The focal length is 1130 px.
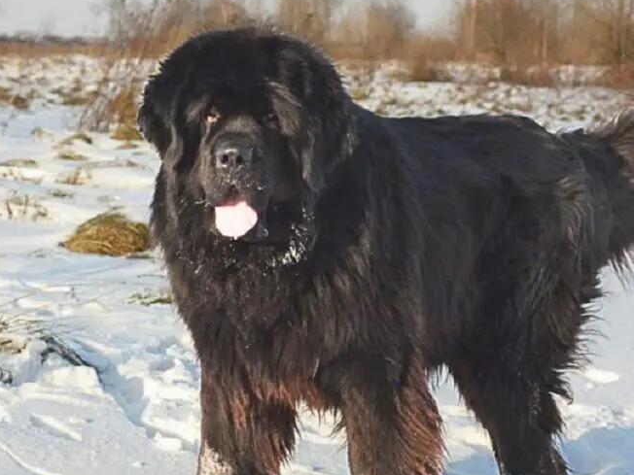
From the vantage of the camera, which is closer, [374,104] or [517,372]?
[517,372]

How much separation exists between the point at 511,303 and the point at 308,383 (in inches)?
35.3

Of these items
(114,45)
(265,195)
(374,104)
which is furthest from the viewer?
(374,104)

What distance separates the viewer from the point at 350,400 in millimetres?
3222

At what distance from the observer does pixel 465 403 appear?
3938mm

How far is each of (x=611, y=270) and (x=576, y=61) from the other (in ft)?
90.3

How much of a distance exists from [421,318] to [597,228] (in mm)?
992

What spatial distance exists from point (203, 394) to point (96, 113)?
11.2 meters

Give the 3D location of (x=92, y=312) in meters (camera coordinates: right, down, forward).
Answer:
(-1.14, 0.38, 5.71)

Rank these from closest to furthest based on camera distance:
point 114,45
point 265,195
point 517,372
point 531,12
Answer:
point 265,195
point 517,372
point 114,45
point 531,12

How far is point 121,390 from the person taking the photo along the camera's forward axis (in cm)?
462

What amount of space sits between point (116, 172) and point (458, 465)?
6379 mm

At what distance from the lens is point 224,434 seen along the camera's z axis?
134 inches

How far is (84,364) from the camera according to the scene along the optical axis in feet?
15.7

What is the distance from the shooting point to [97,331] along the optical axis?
5318 millimetres

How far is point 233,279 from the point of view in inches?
125

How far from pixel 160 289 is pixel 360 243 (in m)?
3.17

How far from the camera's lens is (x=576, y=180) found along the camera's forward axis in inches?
154

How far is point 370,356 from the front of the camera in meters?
3.21

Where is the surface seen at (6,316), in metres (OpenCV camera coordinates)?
(-1.50, 0.38, 5.43)

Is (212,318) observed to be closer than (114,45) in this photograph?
Yes

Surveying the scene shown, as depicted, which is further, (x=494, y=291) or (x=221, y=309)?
(x=494, y=291)

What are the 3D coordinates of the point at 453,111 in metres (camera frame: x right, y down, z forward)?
(2.55, -2.36, 21.18)
